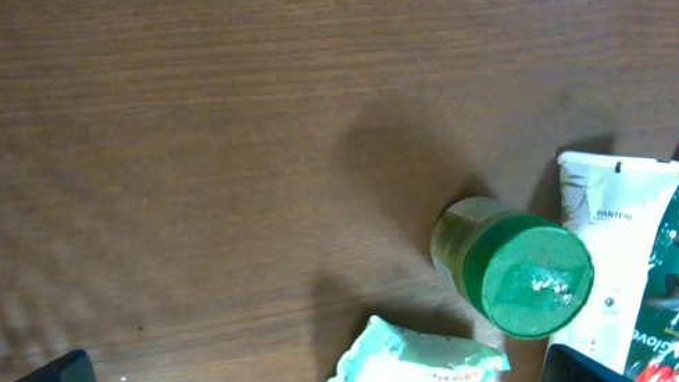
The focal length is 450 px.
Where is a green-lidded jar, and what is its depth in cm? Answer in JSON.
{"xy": [513, 261], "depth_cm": 23.9}
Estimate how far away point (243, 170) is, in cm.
29.7
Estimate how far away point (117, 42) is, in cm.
27.3
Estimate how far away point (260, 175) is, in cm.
29.9
